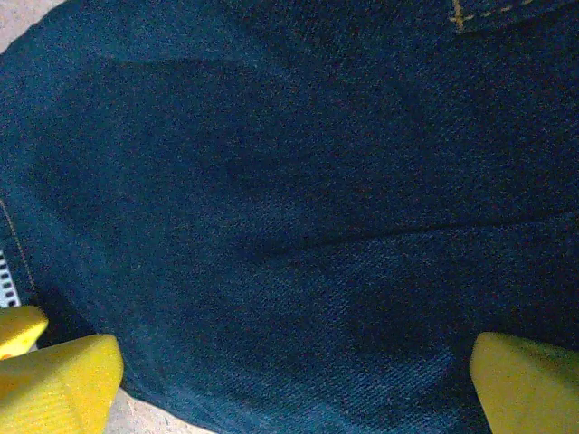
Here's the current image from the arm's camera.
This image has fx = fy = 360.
Order the spot at pixel column 407, row 410 and the spot at pixel column 559, row 202 by distance to the camera: which is closest?
(A) the spot at pixel column 407, row 410
(B) the spot at pixel column 559, row 202
(B) the spot at pixel column 559, row 202
Order the spot at pixel column 46, row 80 and the spot at pixel column 535, row 229 by distance to the camera: which is closest?
(A) the spot at pixel column 535, row 229
(B) the spot at pixel column 46, row 80
(A) the spot at pixel column 535, row 229
Please report the distance between the lens and the spot at pixel column 490, row 83.
(A) 0.100 metres
(B) 0.145 metres
(C) 0.069 metres
(D) 0.210 metres
(A) 0.100 metres
Estimate how far from the lens the spot at pixel column 499, row 211 is.
(A) 0.104 metres
(B) 0.182 metres
(A) 0.104 metres
Give the depth of the spot at pixel column 532, row 147 relative to the camera.
(A) 0.026 metres
(B) 0.051 metres
(C) 0.098 metres
(D) 0.014 metres
(C) 0.098 metres
